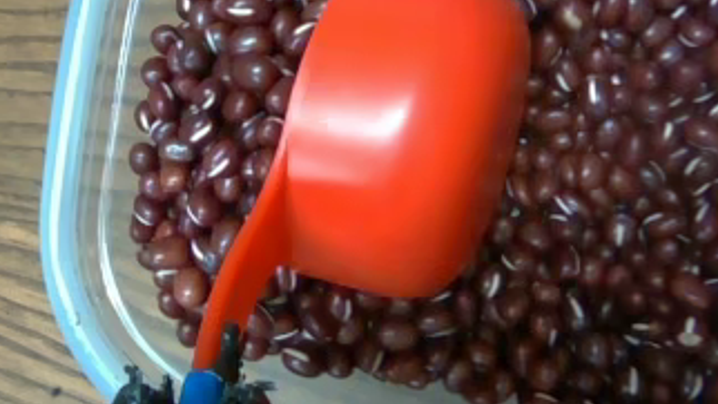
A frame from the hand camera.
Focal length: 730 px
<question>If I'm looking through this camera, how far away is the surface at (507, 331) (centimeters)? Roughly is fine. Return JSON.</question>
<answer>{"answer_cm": 15}</answer>
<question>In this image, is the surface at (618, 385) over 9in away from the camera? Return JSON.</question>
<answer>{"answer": false}</answer>
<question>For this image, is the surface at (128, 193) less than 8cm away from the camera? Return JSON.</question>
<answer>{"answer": false}</answer>
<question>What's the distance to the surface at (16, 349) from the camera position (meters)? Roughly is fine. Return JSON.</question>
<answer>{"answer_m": 0.21}</answer>
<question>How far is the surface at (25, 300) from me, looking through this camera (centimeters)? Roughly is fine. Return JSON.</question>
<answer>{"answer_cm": 21}</answer>
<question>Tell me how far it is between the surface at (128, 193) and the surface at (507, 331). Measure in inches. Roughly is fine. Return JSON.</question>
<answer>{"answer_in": 3}</answer>
